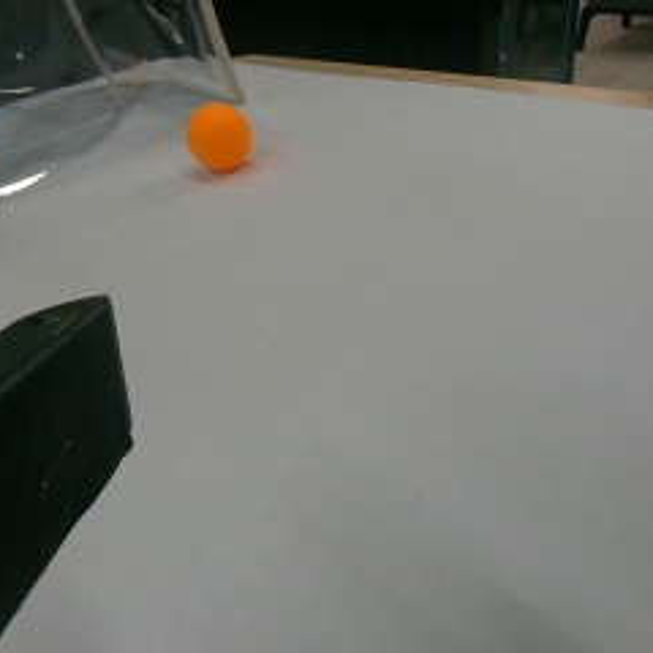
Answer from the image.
For the orange ball, the width is four centimetres.
The depth at the orange ball is thirty-six centimetres.
